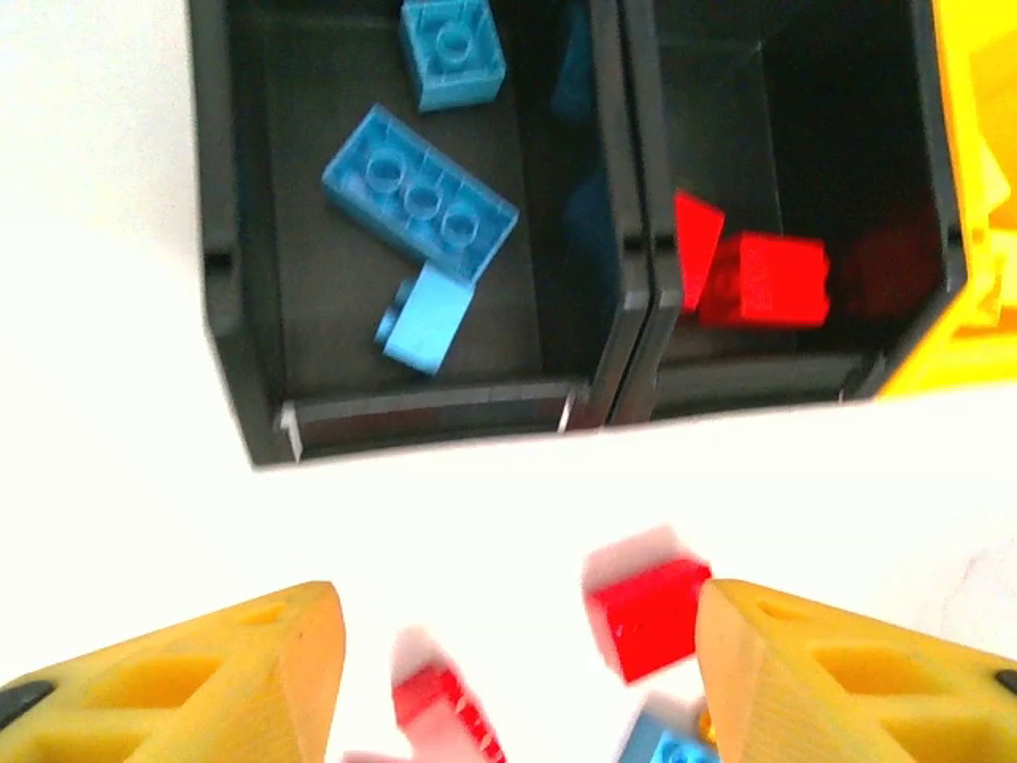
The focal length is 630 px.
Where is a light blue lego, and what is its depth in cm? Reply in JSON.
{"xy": [390, 178], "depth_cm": 22.4}
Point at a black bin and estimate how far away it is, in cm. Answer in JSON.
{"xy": [302, 285], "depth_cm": 23.1}
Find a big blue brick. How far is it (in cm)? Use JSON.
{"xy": [658, 738], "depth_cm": 23.9}
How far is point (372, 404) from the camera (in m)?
0.20
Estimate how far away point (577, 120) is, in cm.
20.1
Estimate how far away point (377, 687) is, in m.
0.23
